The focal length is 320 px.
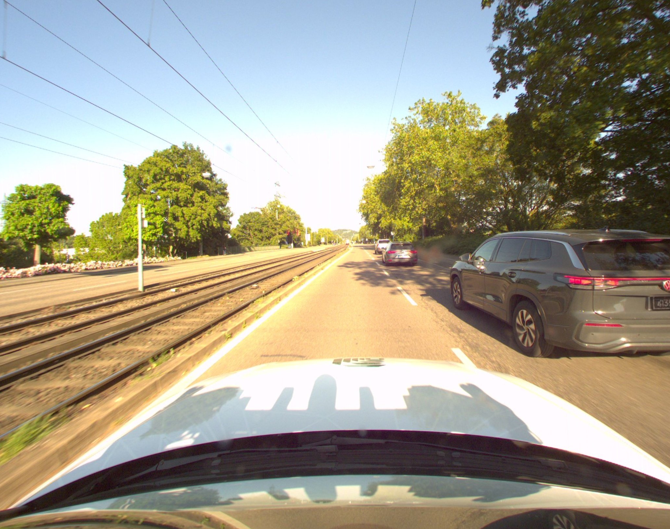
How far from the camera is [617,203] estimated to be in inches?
386

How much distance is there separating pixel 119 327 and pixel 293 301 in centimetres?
373

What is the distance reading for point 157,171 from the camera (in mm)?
40119

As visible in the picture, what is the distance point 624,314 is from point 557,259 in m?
1.04

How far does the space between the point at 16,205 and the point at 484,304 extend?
99.0ft

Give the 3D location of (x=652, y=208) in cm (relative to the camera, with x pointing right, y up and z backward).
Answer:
(924, 161, -853)

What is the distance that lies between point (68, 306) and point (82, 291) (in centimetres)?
484

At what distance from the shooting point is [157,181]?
41.4 m

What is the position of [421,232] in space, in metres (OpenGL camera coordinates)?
(12.24, 4.39, -43.24)

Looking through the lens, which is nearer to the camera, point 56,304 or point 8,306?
point 56,304

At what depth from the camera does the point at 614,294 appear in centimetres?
274

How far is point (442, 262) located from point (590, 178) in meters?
9.58

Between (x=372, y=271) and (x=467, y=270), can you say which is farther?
(x=372, y=271)

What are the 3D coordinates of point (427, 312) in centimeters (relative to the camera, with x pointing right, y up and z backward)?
(197, -99, -668)

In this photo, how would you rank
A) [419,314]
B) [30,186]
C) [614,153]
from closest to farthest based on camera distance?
[419,314], [614,153], [30,186]

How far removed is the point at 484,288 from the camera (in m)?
5.24

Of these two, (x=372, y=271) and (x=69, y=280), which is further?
(x=69, y=280)

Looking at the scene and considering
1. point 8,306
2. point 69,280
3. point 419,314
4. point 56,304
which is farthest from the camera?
point 69,280

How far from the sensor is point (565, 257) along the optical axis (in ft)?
11.4

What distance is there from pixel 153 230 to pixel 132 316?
1225 inches

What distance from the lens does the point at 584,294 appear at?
3015 millimetres

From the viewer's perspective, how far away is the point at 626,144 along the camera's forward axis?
27.6 ft

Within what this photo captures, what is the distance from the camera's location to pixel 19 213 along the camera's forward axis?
22.9 m
